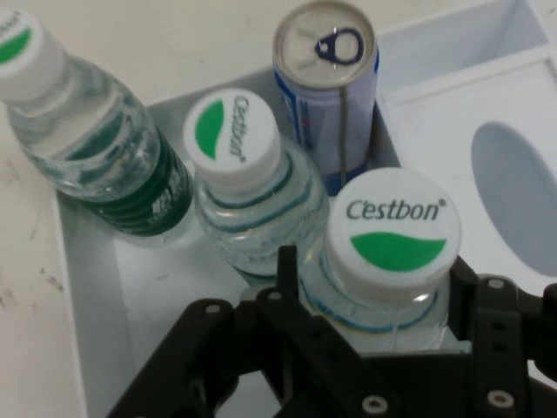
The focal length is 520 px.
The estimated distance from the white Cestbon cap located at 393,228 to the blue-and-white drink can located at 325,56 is 13 cm.
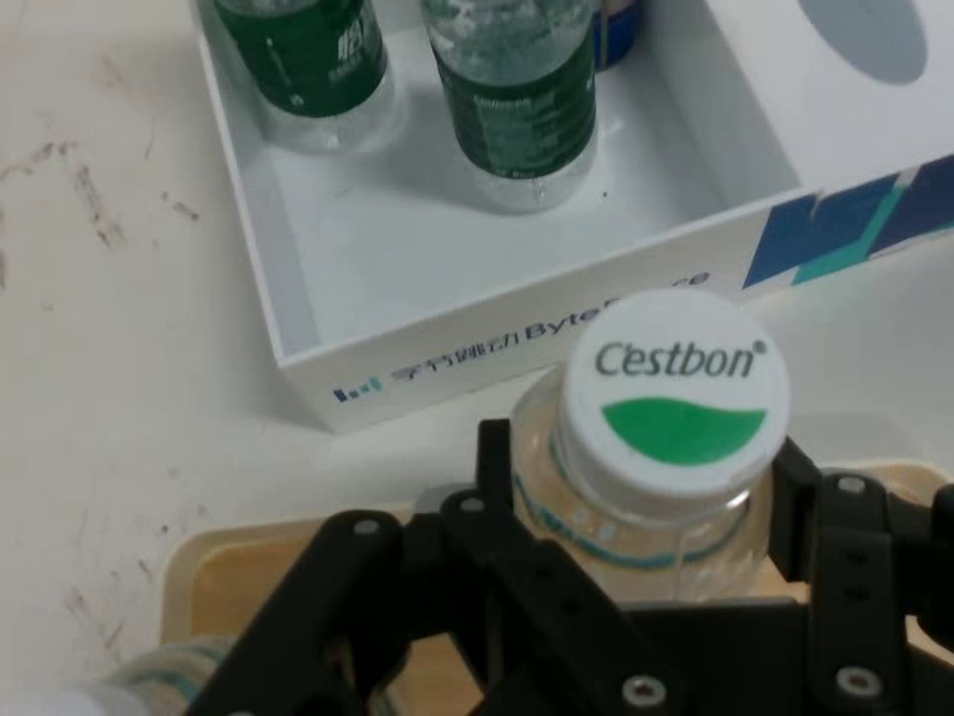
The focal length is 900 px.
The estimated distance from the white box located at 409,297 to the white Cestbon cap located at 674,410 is 26 cm.
